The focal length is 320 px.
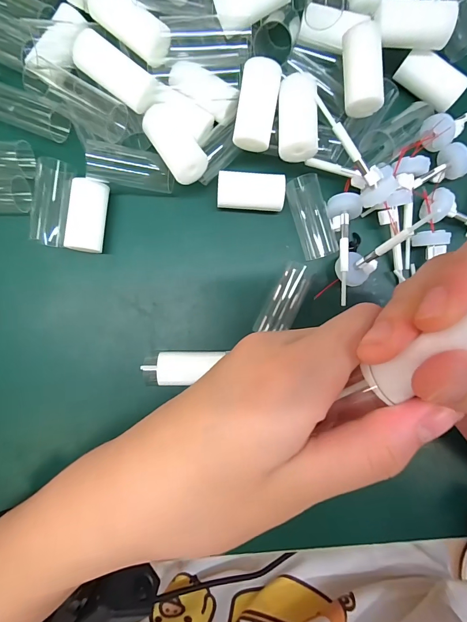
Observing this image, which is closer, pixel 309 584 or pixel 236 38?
pixel 236 38

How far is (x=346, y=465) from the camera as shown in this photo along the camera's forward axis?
0.098m

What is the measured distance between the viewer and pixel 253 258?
20.8 cm

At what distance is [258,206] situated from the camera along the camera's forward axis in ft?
0.647

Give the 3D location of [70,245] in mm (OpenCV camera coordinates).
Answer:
(-96, -39, 190)

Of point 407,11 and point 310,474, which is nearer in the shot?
point 310,474

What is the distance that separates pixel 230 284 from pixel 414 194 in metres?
0.127

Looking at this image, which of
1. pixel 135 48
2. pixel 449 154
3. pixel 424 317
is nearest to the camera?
pixel 424 317

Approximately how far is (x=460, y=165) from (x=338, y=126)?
0.282 ft

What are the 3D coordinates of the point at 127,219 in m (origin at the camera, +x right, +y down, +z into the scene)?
(-0.067, -0.058, 0.204)

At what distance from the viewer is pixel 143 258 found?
205 millimetres

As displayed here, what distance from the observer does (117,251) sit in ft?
0.668

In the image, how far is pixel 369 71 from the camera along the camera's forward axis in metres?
0.176

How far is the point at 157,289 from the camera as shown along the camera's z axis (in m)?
0.206

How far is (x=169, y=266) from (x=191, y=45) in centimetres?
13.1

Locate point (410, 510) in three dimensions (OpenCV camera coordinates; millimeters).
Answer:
(119, 134, 216)

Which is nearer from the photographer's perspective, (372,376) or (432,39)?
(372,376)

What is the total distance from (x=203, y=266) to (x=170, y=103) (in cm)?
9.6

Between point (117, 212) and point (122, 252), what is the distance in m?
0.025

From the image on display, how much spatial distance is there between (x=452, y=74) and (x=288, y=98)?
0.348 feet

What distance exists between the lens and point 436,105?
20.1cm

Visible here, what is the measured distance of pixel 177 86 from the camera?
19.2 centimetres

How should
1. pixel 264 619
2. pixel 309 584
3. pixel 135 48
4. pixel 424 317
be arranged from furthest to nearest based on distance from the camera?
1. pixel 309 584
2. pixel 264 619
3. pixel 135 48
4. pixel 424 317
